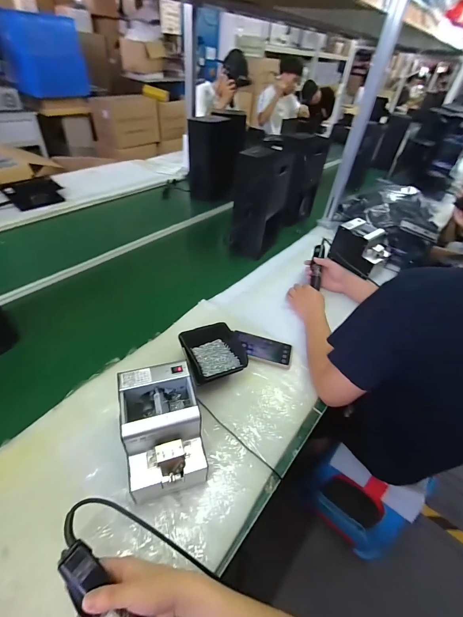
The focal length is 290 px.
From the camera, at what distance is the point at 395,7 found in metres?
0.92

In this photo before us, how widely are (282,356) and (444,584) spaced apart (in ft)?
4.24

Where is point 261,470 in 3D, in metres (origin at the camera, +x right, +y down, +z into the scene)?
(0.057, 0.310, 0.550)

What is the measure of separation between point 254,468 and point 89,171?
1547 millimetres

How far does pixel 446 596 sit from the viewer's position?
1.15 meters

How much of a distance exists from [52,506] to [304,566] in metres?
1.05

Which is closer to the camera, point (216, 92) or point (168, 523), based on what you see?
point (168, 523)

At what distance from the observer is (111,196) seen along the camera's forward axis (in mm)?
1410

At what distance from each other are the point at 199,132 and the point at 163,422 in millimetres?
1301

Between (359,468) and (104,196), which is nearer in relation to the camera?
(359,468)

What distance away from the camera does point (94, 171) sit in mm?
1440

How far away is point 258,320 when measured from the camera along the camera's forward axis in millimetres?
853

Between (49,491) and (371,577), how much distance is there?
1188 mm

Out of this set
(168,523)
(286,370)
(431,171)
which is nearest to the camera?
(168,523)

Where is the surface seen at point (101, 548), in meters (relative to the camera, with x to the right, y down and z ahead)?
(-0.201, 0.372, 0.447)

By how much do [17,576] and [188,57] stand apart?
6.244 ft

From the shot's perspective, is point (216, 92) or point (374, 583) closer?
point (374, 583)

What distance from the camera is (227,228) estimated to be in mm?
1175

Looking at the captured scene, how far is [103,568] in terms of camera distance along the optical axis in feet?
1.25

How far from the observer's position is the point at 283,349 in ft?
2.48

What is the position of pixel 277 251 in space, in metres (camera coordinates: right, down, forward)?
(0.187, -0.230, 1.159)

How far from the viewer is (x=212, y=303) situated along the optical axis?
88.3 centimetres

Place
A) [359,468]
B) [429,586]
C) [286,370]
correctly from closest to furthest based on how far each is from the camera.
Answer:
[286,370]
[359,468]
[429,586]
